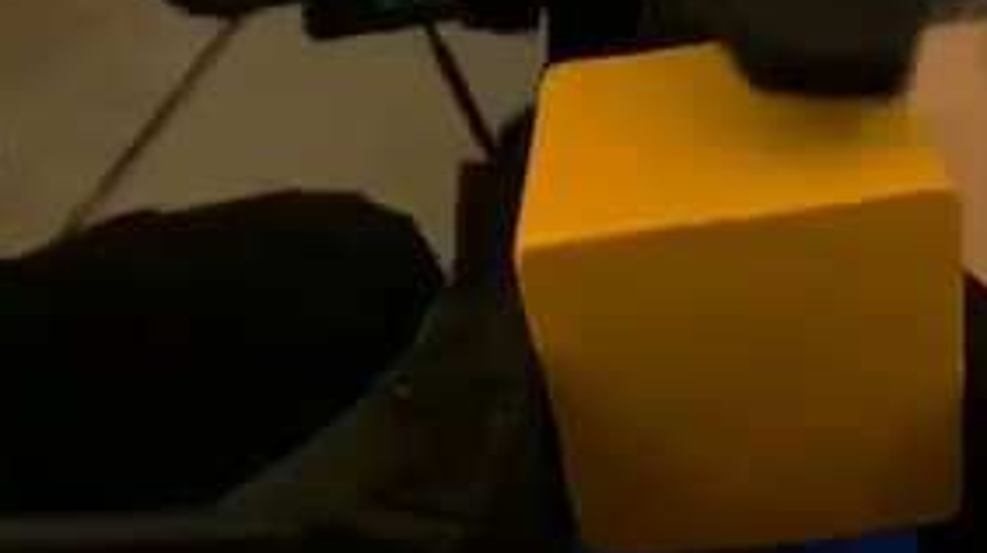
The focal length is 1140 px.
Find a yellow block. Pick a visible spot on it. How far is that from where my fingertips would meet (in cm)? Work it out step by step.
Where the fingertips would meet: pixel (755, 302), depth ≈ 10.9 cm
Yellow block: pixel (733, 250), depth ≈ 7.8 cm
Forward = object depth − fingertip depth = 7.8 − 10.9 = -3.1 cm
Right of the fingertips ≈ -0.5 cm
Down from the fingertips ≈ -0.9 cm
Total distance = √(forward² + right² + down²) = √((-3.1)² + (-0.5)² + (-0.9)²) = 3.3 cm
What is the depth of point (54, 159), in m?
2.571
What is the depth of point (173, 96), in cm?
255.4
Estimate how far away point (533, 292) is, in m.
0.080
